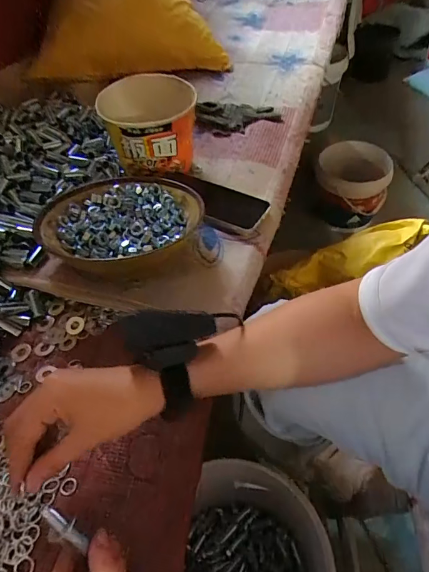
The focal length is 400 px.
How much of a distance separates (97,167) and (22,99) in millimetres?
331

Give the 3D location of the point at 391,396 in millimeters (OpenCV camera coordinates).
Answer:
(167, 104, 382)

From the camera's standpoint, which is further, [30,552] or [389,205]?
[389,205]

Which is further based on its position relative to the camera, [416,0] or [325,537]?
[416,0]

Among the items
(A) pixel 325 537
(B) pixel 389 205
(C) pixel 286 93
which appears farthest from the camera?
(B) pixel 389 205

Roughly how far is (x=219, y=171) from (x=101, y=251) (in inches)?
10.17

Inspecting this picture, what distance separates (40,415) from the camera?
27.9 cm

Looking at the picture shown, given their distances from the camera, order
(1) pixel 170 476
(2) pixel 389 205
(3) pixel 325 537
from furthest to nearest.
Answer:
(2) pixel 389 205 > (3) pixel 325 537 > (1) pixel 170 476

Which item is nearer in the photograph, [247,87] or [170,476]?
[170,476]

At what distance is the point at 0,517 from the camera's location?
331 millimetres

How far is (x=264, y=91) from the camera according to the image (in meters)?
0.82

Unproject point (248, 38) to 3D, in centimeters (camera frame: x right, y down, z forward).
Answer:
(8.5, -61.5, 100.6)

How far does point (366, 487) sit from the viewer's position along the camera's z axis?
0.64 m

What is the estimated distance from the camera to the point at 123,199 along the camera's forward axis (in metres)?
0.52

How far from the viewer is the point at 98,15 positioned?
32.75 inches

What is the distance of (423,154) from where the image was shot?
4.343 feet

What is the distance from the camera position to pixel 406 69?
5.823 feet

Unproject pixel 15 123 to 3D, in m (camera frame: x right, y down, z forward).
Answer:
(-0.332, -0.271, 0.676)

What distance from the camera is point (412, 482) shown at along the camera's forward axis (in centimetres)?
42.5

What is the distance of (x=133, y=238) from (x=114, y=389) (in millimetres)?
234

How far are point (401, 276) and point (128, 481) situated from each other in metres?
0.29

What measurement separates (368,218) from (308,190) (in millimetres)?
219

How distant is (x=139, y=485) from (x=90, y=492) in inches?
1.69
